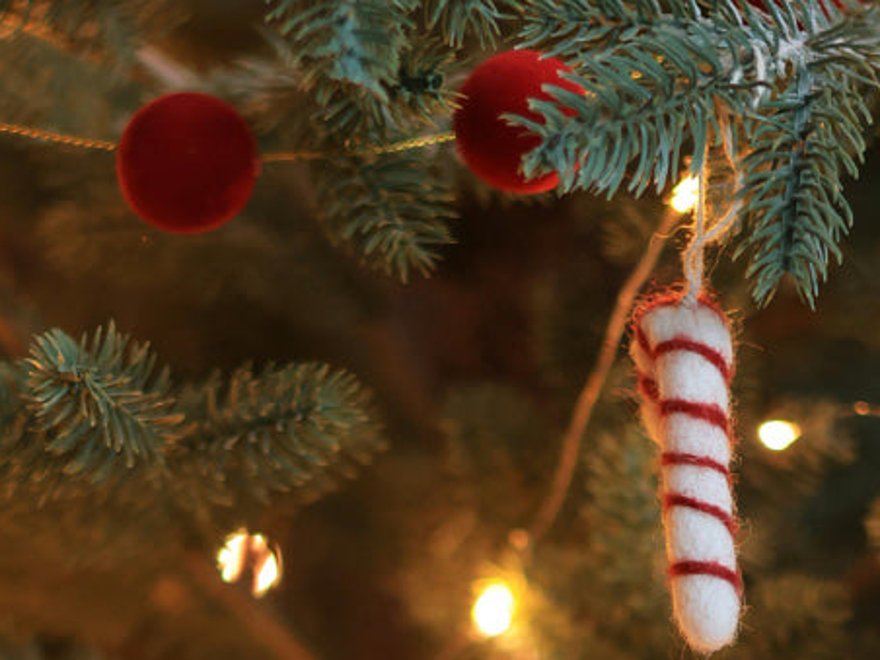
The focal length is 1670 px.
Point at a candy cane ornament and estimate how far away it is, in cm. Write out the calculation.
Location: (690, 460)
Edges: (676, 291), (713, 647)
Size in pixels = √((713 - 676)² + (647 - 291)²) = 358 px
True size ≈ 5.6 cm
Distance = focal length × true size / size in pixels = 1670 × 5.6 / 358 = 26.1 cm
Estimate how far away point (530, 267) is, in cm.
38.7
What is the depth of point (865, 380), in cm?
42.5
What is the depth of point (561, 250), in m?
0.39
